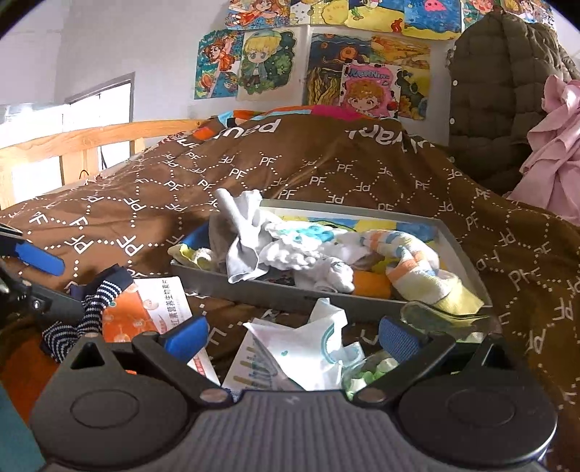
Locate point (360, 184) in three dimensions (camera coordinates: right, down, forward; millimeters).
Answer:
(137, -138, 532)

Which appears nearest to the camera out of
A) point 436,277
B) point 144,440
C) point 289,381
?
point 144,440

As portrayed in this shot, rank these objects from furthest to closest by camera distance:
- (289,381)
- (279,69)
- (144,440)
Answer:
(279,69)
(289,381)
(144,440)

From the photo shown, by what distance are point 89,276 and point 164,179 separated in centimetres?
27.3

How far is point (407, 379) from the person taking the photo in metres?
0.061

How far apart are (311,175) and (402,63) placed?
79.6 centimetres

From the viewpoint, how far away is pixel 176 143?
72.6 centimetres

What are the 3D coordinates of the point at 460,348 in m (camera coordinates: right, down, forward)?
(0.058, 0.033, 0.076)

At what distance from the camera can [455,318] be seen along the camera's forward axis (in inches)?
7.14

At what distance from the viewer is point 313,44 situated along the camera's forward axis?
35.35 inches

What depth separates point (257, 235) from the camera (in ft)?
0.973

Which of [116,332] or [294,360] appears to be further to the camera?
[116,332]

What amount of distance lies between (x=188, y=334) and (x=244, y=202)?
0.239m

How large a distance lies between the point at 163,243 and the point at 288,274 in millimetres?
207

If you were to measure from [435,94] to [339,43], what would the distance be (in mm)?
458

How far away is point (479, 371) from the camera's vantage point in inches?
2.20

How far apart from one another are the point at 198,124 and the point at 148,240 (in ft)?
2.666

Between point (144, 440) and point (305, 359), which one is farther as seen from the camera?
point (305, 359)

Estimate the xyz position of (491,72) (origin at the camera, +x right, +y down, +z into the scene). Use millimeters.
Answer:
(564, -511, 475)

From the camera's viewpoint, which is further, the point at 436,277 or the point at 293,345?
the point at 436,277

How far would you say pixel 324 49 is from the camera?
89.9 cm

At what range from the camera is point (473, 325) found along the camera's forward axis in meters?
0.175

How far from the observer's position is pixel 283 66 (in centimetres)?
97.3
